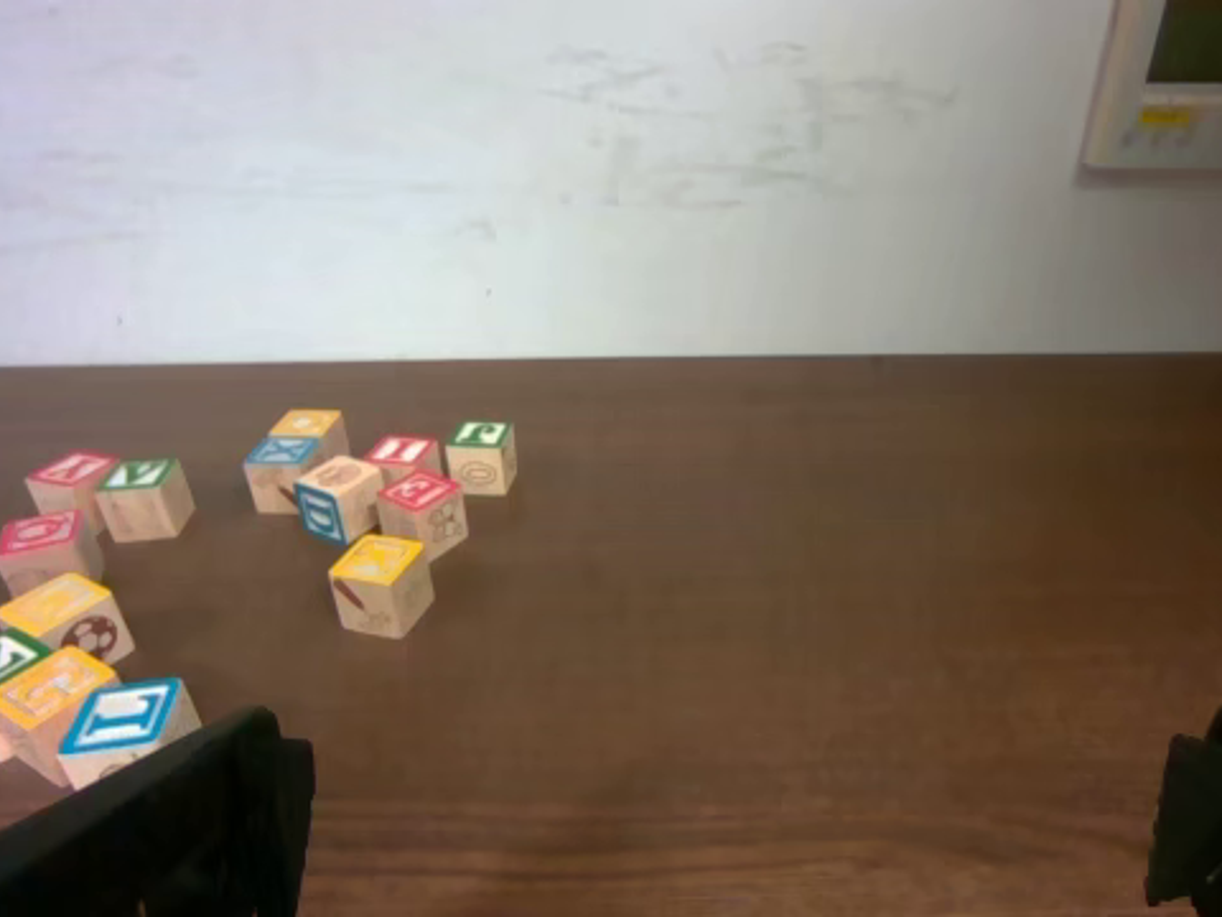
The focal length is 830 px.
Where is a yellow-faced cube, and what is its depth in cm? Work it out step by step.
Pixel: (380, 574)
Endpoints: (332, 587), (431, 587)
Apparent span = 431 - 332 = 99 px
Physical span: about 4.1 cm
Distance = focal length * physical span / apparent span = 830 * 4.1 / 99 = 34.4 cm
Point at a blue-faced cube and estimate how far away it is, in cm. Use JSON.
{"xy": [136, 714], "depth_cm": 28.0}
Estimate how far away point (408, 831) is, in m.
0.277
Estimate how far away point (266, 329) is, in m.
0.598
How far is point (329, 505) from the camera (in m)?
0.405
